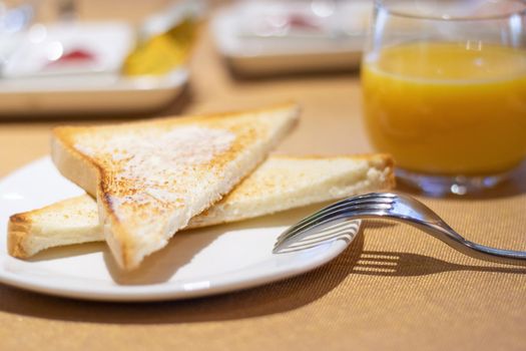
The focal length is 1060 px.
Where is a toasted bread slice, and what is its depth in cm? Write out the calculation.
Location: (235, 206)
Edges: (10, 236), (392, 166)
Size in the image = √((392 − 10)² + (236 − 166)²) = 388 px
Actual size ≈ 14.5 cm
Distance = focal length × actual size ÷ size in the image = 1060 × 14.5 ÷ 388 = 39.6 cm
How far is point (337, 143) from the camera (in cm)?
51.7
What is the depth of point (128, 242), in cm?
34.1
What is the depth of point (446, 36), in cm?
45.4
